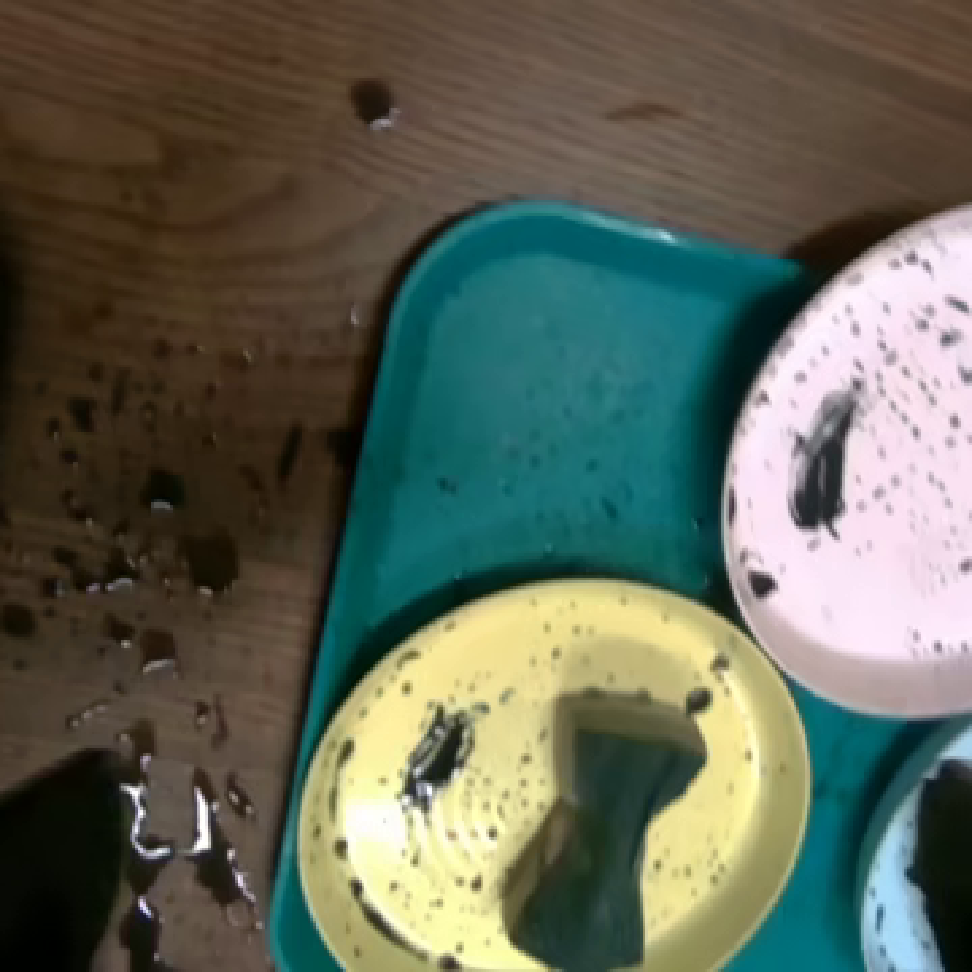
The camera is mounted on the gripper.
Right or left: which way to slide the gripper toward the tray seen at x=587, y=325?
Right.

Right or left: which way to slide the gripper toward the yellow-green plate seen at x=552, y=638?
Right.

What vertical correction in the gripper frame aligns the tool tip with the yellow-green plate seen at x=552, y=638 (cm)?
You'd move 11.4 centimeters down.

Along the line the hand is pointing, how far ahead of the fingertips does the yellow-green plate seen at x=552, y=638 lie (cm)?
I'd say 18.8 centimeters.

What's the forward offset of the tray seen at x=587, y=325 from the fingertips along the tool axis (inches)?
The tray seen at x=587, y=325 is 8.5 inches ahead.

